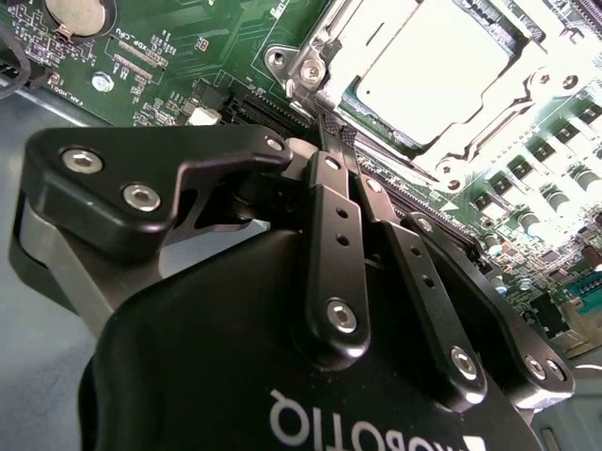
Q1. Tell me the distance from the camera to point <518, 423>. Use cm. Return JSON.
A1. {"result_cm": 8.1}

Q2. Tell me the distance from the camera to the cpu cover located at <489, 123>. Use cm. Return JSON.
A2. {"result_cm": 14.4}

Q3. Tell me the distance from the camera to point <67, 189>. Use cm. Return JSON.
A3. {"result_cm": 6.8}

Q4. Tell me the distance from the camera to the green motherboard located at <161, 48>. Use cm. Return JSON.
A4. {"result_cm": 13.7}

Q5. Tell me the distance from the camera to point <280, 388>. Use cm. Return JSON.
A5. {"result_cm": 6.3}

Q6. Tell me the distance from the camera to point <294, 170>. Use cm. Return JSON.
A6. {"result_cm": 11.9}

